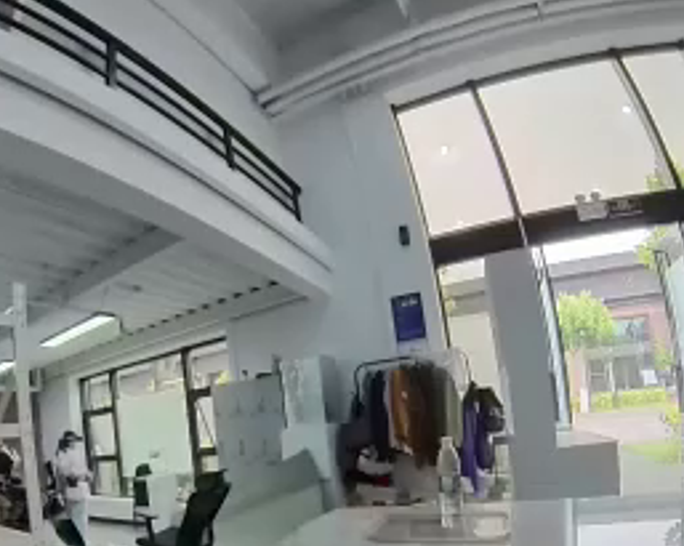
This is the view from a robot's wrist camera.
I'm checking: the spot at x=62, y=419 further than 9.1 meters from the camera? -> Nope
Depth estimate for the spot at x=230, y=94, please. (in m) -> 4.17 meters
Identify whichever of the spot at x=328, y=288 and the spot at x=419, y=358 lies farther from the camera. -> The spot at x=328, y=288
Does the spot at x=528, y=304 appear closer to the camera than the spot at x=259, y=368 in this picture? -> Yep
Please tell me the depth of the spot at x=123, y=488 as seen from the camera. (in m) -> 4.60 meters
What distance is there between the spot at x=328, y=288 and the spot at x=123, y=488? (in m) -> 4.12 meters
